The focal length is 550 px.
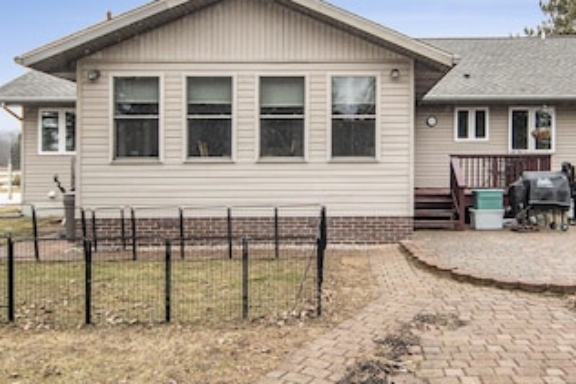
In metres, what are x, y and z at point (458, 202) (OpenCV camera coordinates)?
(3.46, 0.21, 10.81)

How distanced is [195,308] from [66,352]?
144cm

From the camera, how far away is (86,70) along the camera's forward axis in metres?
9.91

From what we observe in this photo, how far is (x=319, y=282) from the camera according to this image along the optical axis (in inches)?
223

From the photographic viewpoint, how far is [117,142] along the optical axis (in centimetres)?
1011

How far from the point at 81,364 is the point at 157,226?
578 centimetres

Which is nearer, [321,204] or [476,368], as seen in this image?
[476,368]

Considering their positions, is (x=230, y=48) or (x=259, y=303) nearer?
(x=259, y=303)

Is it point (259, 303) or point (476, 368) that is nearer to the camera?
point (476, 368)

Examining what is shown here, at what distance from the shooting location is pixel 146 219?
33.5ft

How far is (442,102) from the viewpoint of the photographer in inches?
519

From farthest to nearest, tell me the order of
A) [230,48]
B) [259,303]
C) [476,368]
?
[230,48]
[259,303]
[476,368]

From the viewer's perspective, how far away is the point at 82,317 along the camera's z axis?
5866 millimetres

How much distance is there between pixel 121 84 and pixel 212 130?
1.78m

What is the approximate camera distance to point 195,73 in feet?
32.1

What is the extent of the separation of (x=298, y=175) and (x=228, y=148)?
4.35ft

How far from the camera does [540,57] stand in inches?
573

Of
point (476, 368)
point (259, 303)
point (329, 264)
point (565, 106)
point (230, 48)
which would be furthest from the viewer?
point (565, 106)

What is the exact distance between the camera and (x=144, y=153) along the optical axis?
10101 mm

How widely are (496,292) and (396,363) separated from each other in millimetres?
2625

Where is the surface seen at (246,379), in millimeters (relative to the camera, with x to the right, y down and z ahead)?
(-264, 1291, 4012)

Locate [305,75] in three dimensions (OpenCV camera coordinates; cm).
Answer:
(33, -209, 962)

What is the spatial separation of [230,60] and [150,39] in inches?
57.1
